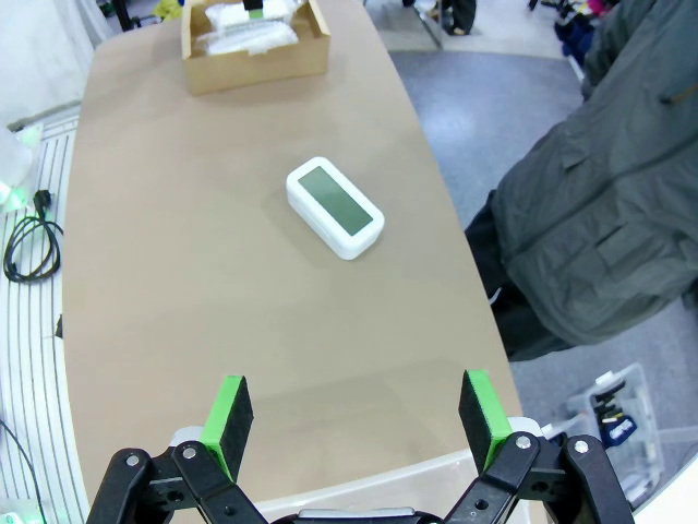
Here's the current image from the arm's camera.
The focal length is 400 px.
[request] In terms of depth, which comes first from the camera: the spot at pixel (328,285) or the spot at pixel (497,32)?
[reply] the spot at pixel (328,285)
[request] distance from the spot at pixel (328,285) to the spot at pixel (521,274)? Round it.
[reply] 37cm
[request] What's the distance from my viewpoint to the spot at pixel (476,290)? Round it.
[reply] 54cm
[request] Depth estimate for the spot at pixel (299,344), please. Round it.
[reply] 49cm
[request] am i right that the spot at pixel (521,274) is further from camera than the spot at pixel (175,237)
Write 1 for yes and 0 for no.
[reply] 1
[request] Is the spot at pixel (196,209) less than 30cm out from the lens? Write 1 for yes and 0 for no.
[reply] 0
